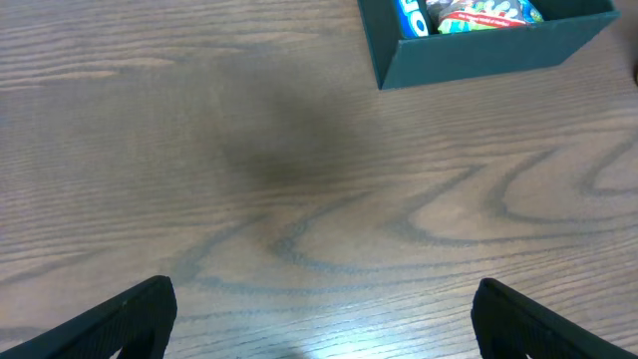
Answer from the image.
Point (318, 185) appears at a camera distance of 31.1 cm.
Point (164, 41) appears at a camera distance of 34.7 cm.
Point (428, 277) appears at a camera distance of 29.2 cm.
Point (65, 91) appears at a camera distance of 32.8 cm.
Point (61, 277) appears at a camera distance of 28.2 cm.
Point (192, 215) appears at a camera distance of 30.0 cm.
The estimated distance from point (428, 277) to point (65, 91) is 40.3 cm.
